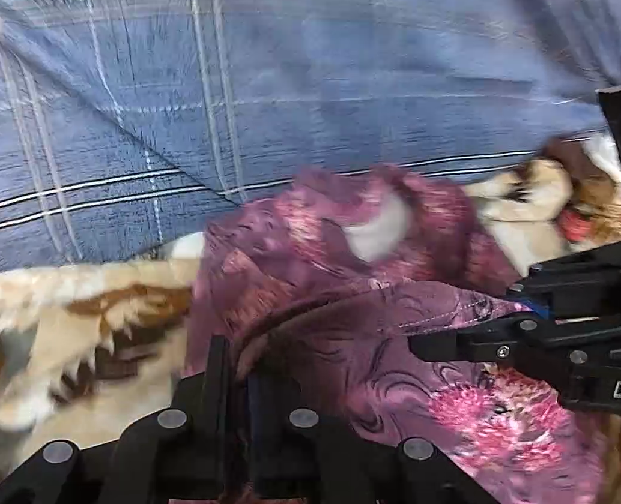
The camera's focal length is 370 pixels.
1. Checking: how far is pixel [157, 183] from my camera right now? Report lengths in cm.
24.9 centimetres
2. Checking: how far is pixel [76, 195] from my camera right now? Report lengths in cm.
22.3 centimetres
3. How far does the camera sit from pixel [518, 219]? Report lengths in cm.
39.6 centimetres
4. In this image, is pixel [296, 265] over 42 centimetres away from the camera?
no
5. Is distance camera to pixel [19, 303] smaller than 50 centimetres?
yes
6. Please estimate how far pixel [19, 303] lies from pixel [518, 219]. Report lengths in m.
0.509 metres
